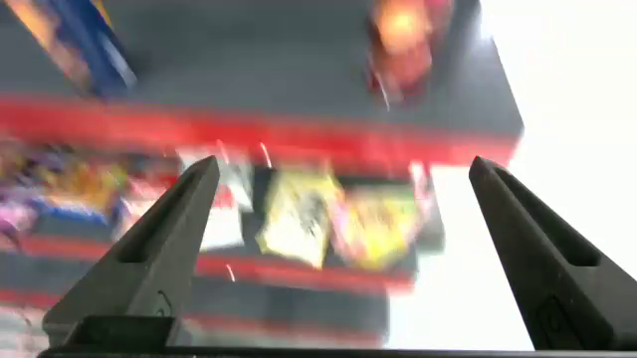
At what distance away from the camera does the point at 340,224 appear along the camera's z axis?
594mm

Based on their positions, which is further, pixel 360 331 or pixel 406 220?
pixel 360 331

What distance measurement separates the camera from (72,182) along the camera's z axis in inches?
30.09

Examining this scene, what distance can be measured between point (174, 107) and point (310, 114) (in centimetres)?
14.4

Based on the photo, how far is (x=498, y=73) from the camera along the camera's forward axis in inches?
14.90

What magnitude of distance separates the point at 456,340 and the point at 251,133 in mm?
1108

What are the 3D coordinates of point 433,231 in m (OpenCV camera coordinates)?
(0.466, 0.202, 1.295)

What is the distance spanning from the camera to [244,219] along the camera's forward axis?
2.449 ft

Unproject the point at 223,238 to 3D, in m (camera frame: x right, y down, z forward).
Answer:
(-0.201, 0.125, 0.708)

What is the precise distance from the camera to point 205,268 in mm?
719

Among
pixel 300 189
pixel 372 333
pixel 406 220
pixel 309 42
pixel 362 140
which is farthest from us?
pixel 372 333

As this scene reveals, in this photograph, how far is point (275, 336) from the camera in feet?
3.366

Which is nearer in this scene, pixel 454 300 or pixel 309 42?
pixel 309 42

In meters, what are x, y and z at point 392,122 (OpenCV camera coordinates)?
(0.078, -0.059, 0.332)

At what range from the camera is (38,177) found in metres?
0.798

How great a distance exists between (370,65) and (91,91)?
0.293 meters

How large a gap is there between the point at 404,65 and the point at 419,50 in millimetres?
19

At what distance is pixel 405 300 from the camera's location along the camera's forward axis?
45.76 inches

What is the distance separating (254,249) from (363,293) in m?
0.516

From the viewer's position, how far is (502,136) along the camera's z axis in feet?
1.055

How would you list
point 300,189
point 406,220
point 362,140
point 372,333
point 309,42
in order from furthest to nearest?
point 372,333
point 300,189
point 406,220
point 309,42
point 362,140

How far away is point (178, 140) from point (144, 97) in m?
0.060

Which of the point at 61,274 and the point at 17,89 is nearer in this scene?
the point at 17,89
